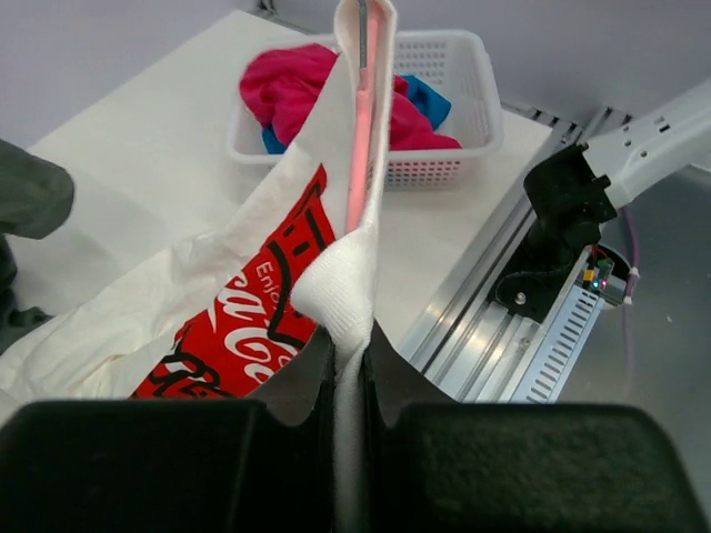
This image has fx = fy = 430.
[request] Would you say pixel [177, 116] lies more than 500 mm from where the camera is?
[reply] yes
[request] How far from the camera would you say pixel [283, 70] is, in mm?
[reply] 544
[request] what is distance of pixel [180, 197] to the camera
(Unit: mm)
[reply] 641
